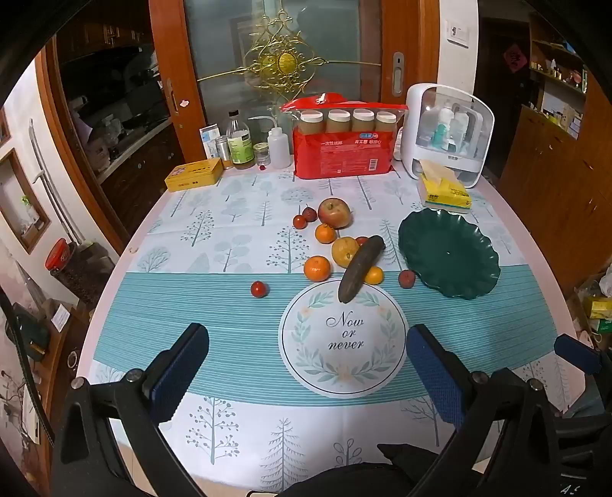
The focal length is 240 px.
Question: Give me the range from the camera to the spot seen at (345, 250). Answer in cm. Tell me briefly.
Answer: Roughly 39.9 centimeters.

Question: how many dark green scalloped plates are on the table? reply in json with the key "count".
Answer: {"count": 1}

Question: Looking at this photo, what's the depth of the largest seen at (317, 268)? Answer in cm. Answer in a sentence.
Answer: The depth is 39.1 centimeters.

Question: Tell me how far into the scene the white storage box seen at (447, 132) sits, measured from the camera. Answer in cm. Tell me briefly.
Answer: Roughly 53.0 centimeters from the viewpoint.

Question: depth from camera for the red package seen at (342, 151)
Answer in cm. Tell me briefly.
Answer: Approximately 56.3 centimeters.

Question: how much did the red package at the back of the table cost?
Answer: can't tell from the photo

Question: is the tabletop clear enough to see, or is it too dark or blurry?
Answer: the tabletop is well lit and reasonably sharp, though the wide lens bends things toward the edges.

